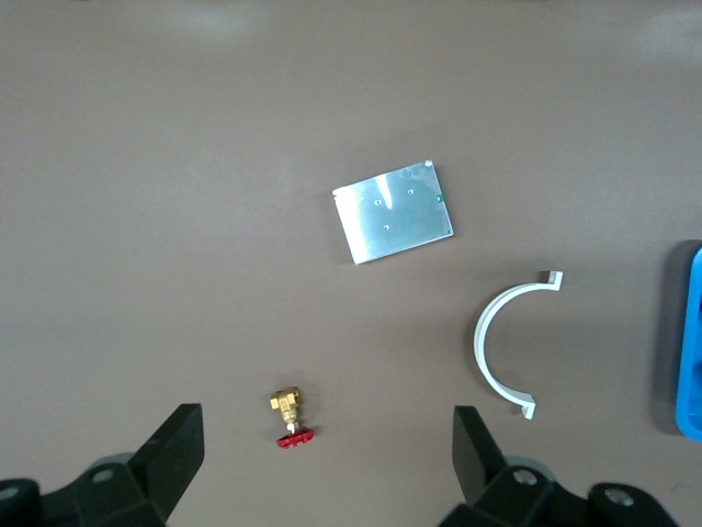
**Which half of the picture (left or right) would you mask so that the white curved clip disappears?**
right

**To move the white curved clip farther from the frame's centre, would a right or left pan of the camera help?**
left

